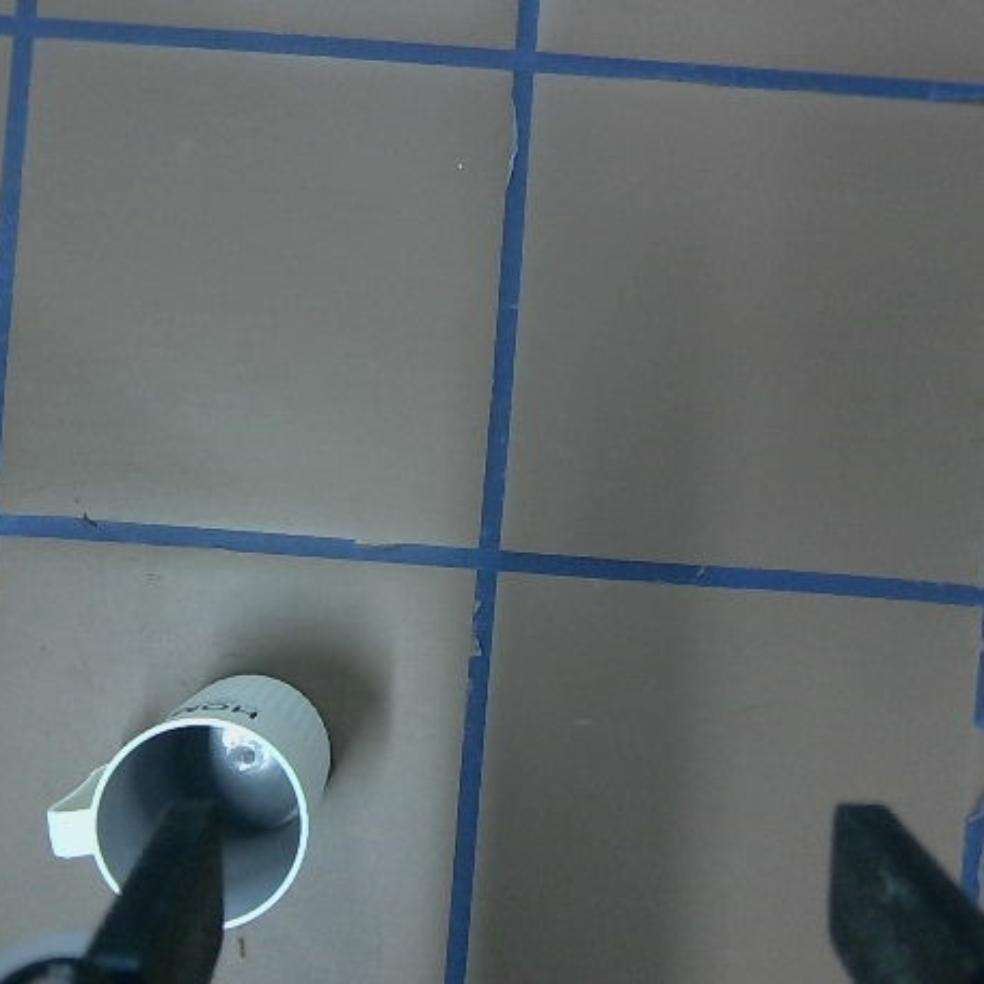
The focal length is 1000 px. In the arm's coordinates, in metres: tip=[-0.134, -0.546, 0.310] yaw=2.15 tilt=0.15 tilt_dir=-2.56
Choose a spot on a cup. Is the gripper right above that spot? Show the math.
Cup: at (247, 723)
Spot straight below the gripper: (475, 616)
Offset right in the picture: about -0.091 m
Offset up in the picture: about -0.031 m
Picture right, in the arm's axes = (cos(yaw), sin(yaw)) = (cos(2.15), sin(2.15)) = (-0.547, 0.837)
Picture up, in the arm's axes = (-sin(yaw), cos(yaw)) = (-0.837, -0.547)
Move = offset right * picture right + offset up * picture up = -0.091 * (-0.547, 0.837) + (-0.031) * (-0.837, -0.547) = (0.076, -0.059) m
Target = tip + move = (-0.134, -0.546) + (0.076, -0.059) = (-0.058, -0.605) m
Length of the move = sqrt(0.076^2 + (-0.059)^2) = 0.096 m
Lined up (within 0.02 m)? 0.096 >= 0.02, so no
